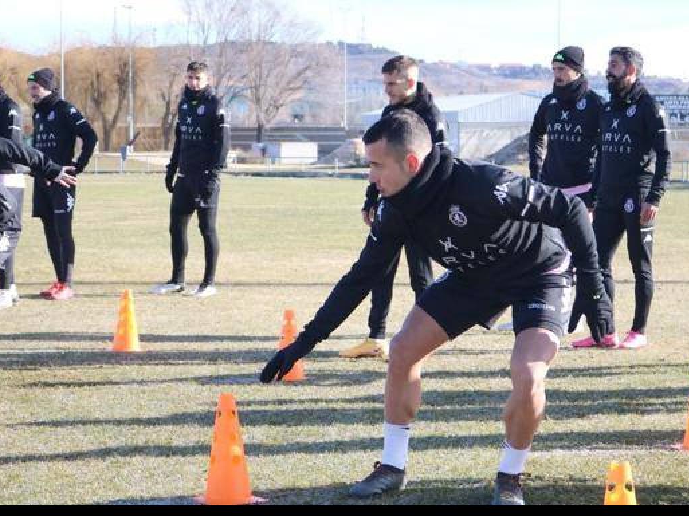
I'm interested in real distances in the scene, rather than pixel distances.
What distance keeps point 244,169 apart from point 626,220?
49.0m

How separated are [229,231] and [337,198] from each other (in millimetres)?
11882

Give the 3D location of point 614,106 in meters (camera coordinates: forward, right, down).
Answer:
(9.82, 2.27, -1.27)

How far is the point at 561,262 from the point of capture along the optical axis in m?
5.75

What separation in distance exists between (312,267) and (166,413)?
864 centimetres

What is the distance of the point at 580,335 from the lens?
10.5 m

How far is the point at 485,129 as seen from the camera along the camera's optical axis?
72500 millimetres

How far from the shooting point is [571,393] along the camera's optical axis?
7983 mm

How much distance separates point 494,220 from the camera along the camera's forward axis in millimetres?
5400

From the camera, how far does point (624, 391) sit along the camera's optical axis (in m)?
8.06

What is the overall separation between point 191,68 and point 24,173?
2159 millimetres

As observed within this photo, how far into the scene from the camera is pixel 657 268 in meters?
16.0

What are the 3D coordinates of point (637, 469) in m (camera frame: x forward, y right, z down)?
(6.03, 1.51, 1.09)

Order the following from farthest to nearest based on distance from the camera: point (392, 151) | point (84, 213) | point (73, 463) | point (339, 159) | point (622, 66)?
1. point (339, 159)
2. point (84, 213)
3. point (622, 66)
4. point (73, 463)
5. point (392, 151)

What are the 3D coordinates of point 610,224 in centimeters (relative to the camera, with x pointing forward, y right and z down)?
(988, 224, -29)

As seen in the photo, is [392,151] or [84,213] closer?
[392,151]

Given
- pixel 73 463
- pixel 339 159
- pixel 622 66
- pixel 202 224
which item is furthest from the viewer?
pixel 339 159

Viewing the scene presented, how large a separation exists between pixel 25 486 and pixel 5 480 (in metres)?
0.18

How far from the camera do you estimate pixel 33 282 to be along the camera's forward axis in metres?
14.3

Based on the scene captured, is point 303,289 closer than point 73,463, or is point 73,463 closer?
point 73,463

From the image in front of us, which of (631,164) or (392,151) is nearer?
(392,151)

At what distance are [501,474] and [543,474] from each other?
64 cm

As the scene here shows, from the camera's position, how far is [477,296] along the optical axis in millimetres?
5736
